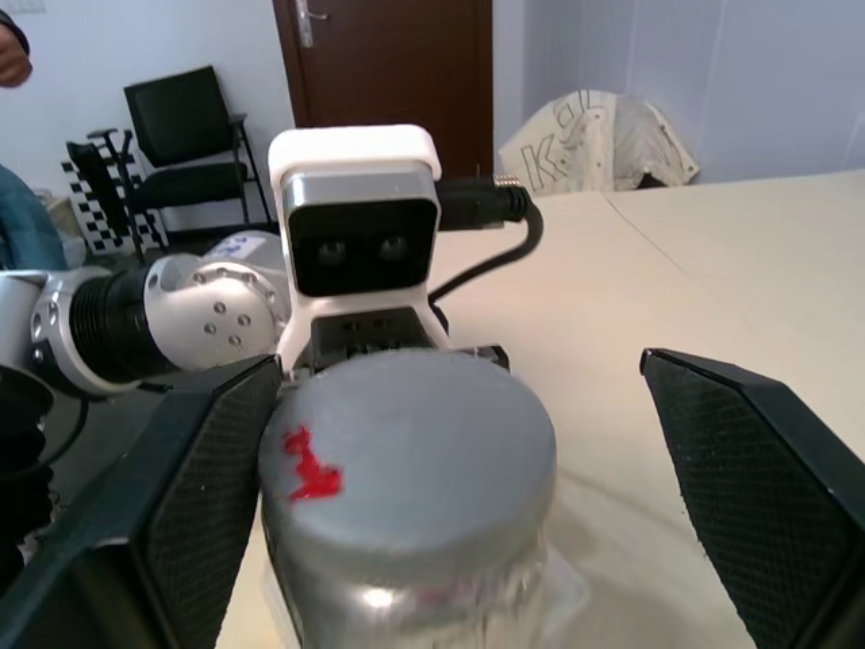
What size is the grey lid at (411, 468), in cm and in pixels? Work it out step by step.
True span ≈ 4.6 cm
Edge pixels: (260, 468), (554, 468)
Span in pixels = 554 - 260 = 294 px
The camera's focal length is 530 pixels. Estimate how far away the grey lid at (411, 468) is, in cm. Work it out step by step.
Distance = focal length · true span / span in pixels = 530 · 4.6 / 294 = 8.3 cm
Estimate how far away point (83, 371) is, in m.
0.264
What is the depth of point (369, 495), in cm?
7.5
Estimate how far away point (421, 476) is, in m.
0.077
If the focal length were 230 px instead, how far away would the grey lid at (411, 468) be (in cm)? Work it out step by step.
Distance = focal length · true span / span in pixels = 230 · 4.6 / 294 = 3.6 cm
